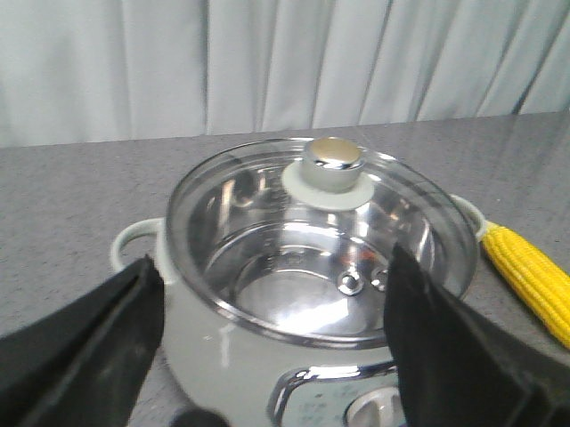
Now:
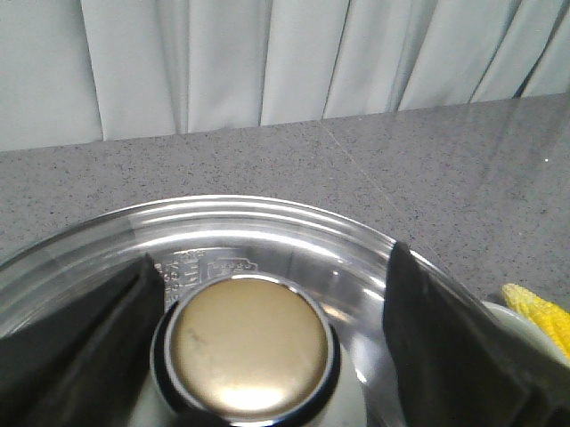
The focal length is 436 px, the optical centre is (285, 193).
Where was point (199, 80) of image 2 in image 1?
[272, 94]
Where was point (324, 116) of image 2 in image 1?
[359, 123]
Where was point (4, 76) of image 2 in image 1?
[154, 89]
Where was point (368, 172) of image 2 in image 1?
hidden
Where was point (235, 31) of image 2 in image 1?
[298, 61]
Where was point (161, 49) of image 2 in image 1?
[250, 72]
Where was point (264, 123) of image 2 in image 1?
[314, 127]
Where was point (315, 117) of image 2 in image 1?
[352, 124]
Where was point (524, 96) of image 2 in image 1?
[521, 113]
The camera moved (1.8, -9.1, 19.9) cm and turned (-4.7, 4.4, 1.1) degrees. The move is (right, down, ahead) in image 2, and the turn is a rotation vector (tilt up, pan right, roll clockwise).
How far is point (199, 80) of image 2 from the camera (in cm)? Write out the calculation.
Same point in image 1: (272, 94)
Lens distortion: small
Without the rotation = (272, 94) rotated by (4.7, -4.4, -1.1) degrees = (235, 56)
Disparity in x = 235 − 199 = 36 px
Pixels from centre = 235 − 285 = -50 px
Depth = (focal length × move right − pixels from centre × move ahead) / disparity = (436 × 1.8 − (-50) × 19.9) / 36 = (784.8 − (-995)) / 36 = 1779.8 / 36 = 49.4 cm
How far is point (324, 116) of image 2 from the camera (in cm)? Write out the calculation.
Same point in image 1: (359, 123)
Lens distortion: small
Without the rotation = (359, 123) rotated by (4.7, -4.4, -1.1) degrees = (324, 86)
Disparity in y = 86 − 116 = -30 px
Pixels from centre = 86 − 193 = -107 px
Depth = (focal length × move down − pixels from centre × move ahead) / disparity = (436 × (-9.1) − (-107) × 19.9) / (-30) = (-3967.6 − (-2129.3)) / (-30) = -1838.3 / (-30) = 61.3 cm
